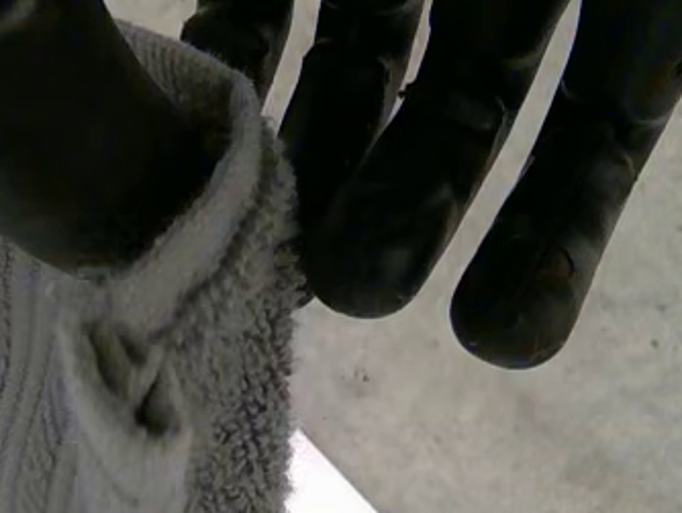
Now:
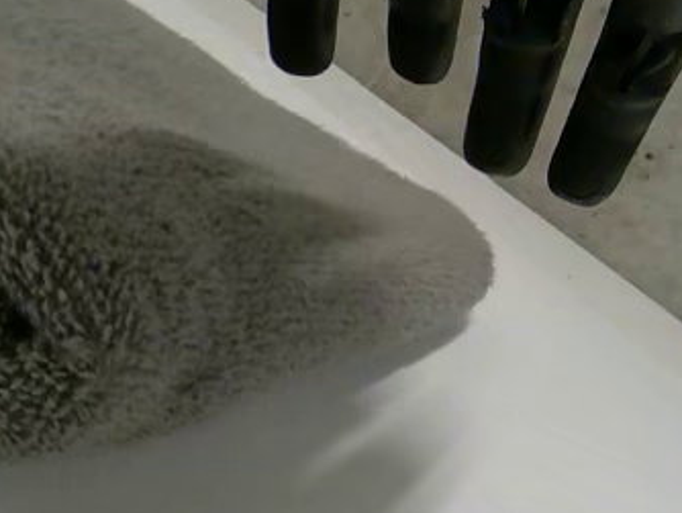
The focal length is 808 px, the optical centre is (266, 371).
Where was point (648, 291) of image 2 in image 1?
[358, 487]
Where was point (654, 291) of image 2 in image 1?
[363, 488]
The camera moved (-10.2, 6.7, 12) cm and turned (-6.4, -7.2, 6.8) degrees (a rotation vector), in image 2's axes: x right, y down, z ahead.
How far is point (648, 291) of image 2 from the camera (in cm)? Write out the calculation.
In image 1: (358, 487)
Lens distortion: small
Without the rotation = (358, 487) rotated by (6.4, 7.2, -6.8) degrees = (469, 380)
Shift in x = 469 − 648 = -179 px
Pixels from centre = 469 − 266 = 203 px
Depth = (focal length × move right − pixels from centre × move ahead) / shift = (808 × (-10.2) − 203 × 12) / (-179) = (-8241.6 − 2436) / (-179) = -10677.6 / (-179) = 59.7 cm
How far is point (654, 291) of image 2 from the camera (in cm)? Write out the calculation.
In image 1: (363, 488)
Lens distortion: small
Without the rotation = (363, 488) rotated by (6.4, 7.2, -6.8) degrees = (475, 380)
Shift in x = 475 − 654 = -179 px
Pixels from centre = 475 − 266 = 209 px
Depth = (focal length × move right − pixels from centre × move ahead) / shift = (808 × (-10.2) − 209 × 12) / (-179) = (-8241.6 − 2508) / (-179) = -10749.6 / (-179) = 60.1 cm
